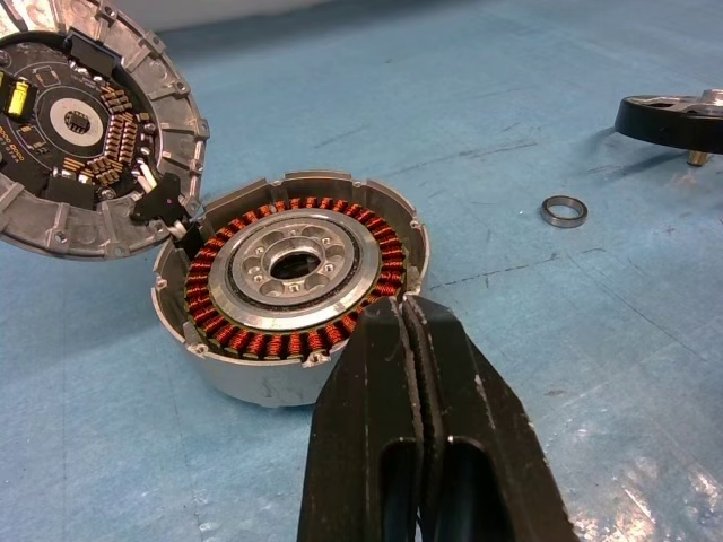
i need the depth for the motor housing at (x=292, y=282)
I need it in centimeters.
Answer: Depth: 15.5 cm.
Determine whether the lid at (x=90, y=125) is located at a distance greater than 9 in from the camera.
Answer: No
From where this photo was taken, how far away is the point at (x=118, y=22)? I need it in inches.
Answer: 6.5 in.
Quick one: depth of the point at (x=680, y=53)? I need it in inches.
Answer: 13.6 in.
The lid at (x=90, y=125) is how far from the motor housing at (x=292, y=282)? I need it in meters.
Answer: My estimate is 0.092 m.
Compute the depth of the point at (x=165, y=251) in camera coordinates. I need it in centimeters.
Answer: About 16.7 cm.
